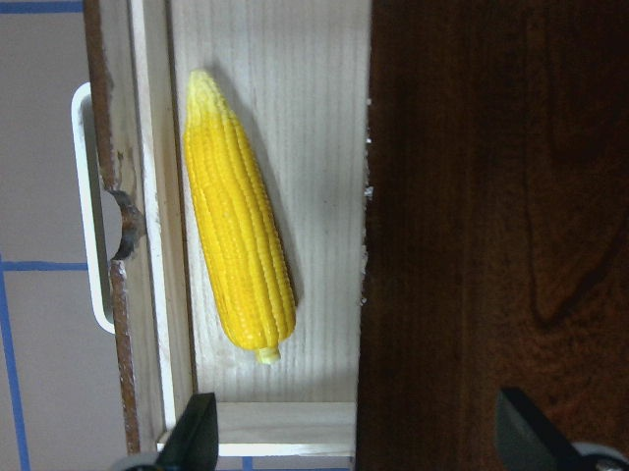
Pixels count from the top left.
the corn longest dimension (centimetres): 19.4
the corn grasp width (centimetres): 4.7
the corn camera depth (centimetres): 28.2
